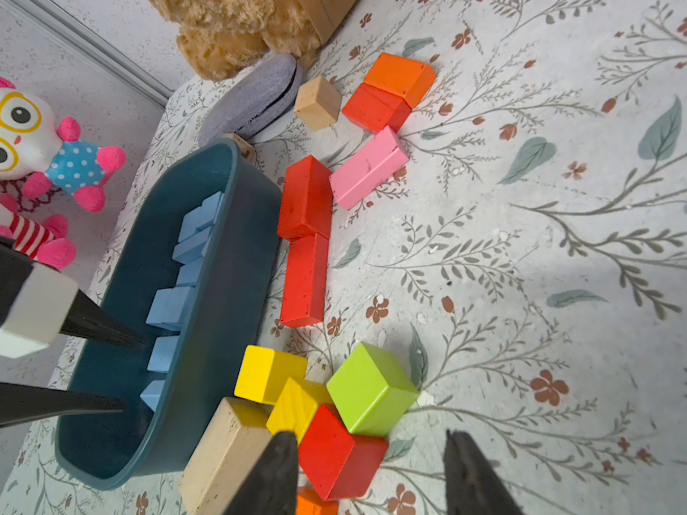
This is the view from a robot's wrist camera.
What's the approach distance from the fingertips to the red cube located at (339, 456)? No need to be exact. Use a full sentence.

Along where the gripper points, the separation between its tips and the red cube located at (339, 456) is 6 cm.

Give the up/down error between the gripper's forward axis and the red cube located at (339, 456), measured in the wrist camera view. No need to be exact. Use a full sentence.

The vertical component of the red cube located at (339, 456)'s offset from the gripper axis, in the wrist image, is 8 cm down.

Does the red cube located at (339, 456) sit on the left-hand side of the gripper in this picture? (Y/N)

Y

